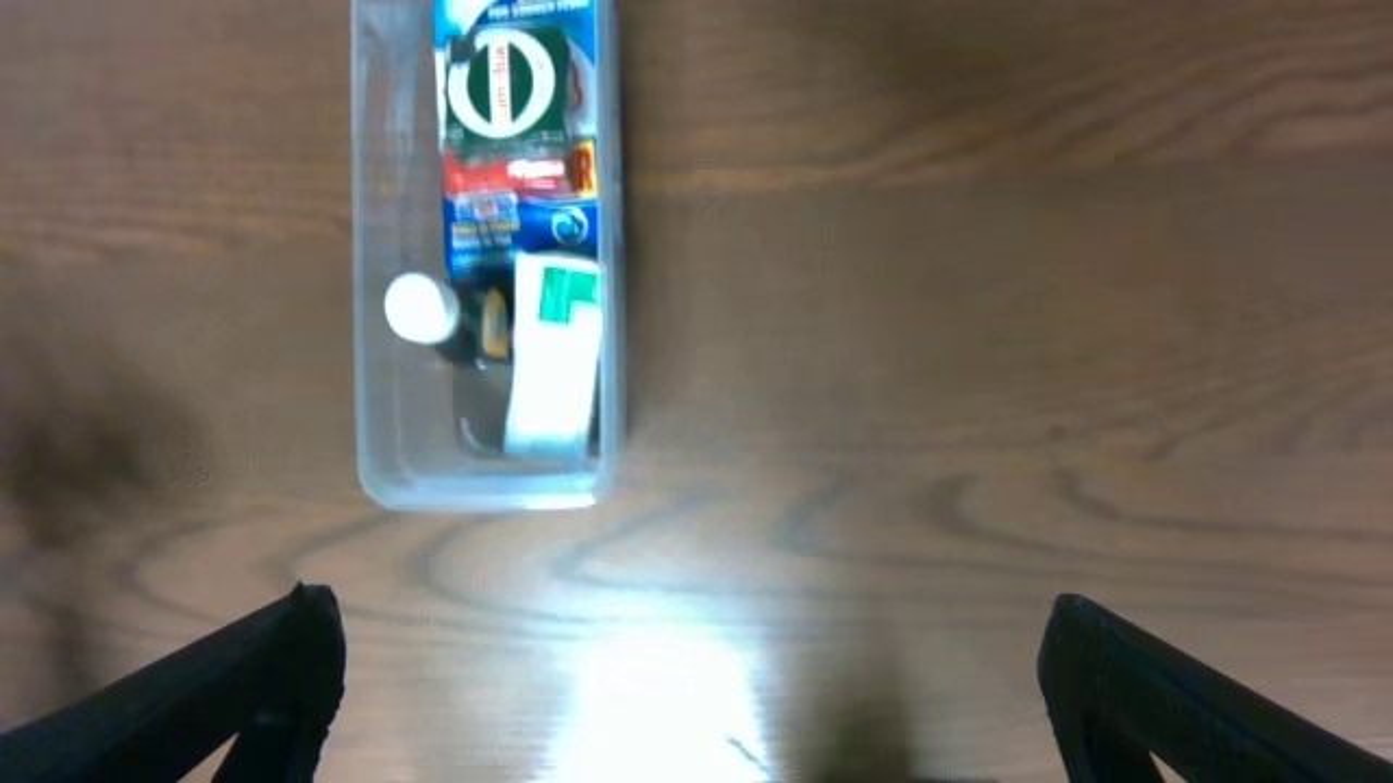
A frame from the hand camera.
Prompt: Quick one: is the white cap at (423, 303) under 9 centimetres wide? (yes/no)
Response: yes

